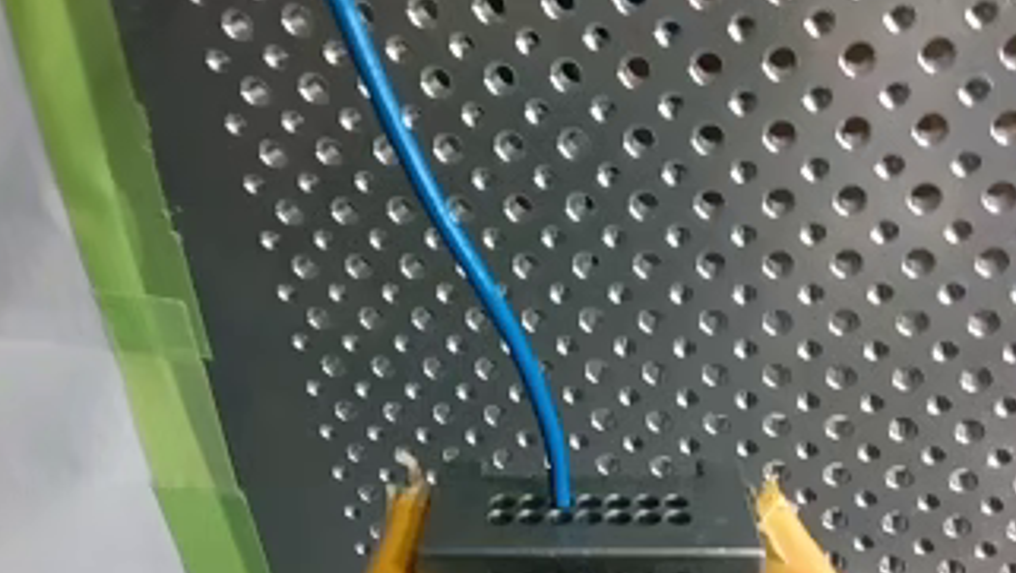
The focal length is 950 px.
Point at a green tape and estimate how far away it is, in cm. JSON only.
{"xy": [93, 118], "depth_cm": 31.7}
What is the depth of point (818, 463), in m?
0.329
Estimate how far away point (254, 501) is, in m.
0.400
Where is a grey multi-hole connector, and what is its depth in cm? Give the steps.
Pixel: (640, 555)
Edge pixels: (422, 544), (761, 544)
Size in pixels = 761 − 422 = 339 px
Real size ≈ 4.0 cm
Depth = focal length × real size ÷ size in pixels = 950 × 4.0 ÷ 339 = 11.2 cm
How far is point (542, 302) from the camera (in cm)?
31.7
